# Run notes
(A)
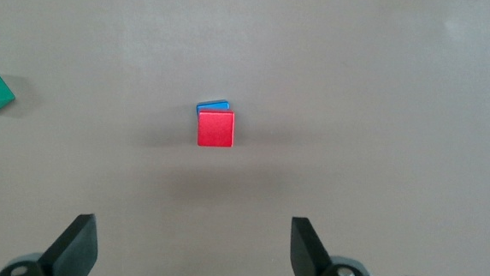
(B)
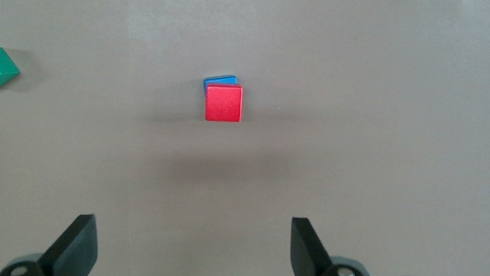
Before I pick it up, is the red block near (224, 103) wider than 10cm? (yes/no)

No

